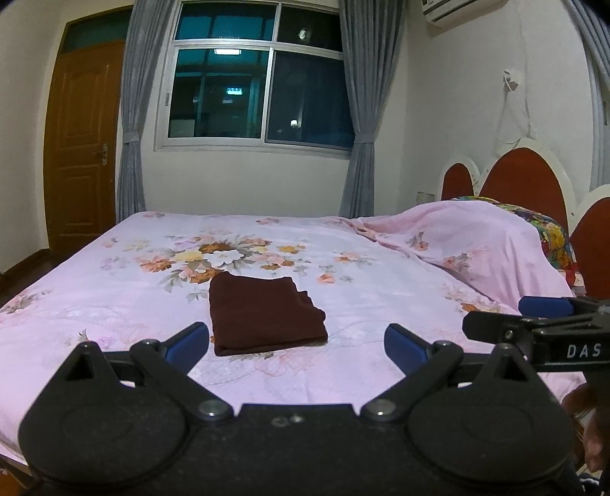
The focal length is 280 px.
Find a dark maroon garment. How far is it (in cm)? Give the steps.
Location: (263, 315)
Edges: (209, 315), (313, 305)
Size in pixels = sqrt((313 - 209)**2 + (315 - 305)**2) = 104 px
Physical size ~ 22.2 cm
Distance from the camera = focal length * physical size / size in pixels = 280 * 22.2 / 104 = 59.8 cm
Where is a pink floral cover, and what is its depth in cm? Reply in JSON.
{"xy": [477, 244], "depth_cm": 80.5}
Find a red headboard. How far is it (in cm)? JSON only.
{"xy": [522, 183], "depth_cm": 101.5}
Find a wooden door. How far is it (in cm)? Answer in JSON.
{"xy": [80, 153], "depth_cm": 173.6}
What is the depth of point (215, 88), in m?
1.930
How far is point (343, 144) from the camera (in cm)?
226.7
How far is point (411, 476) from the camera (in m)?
0.037
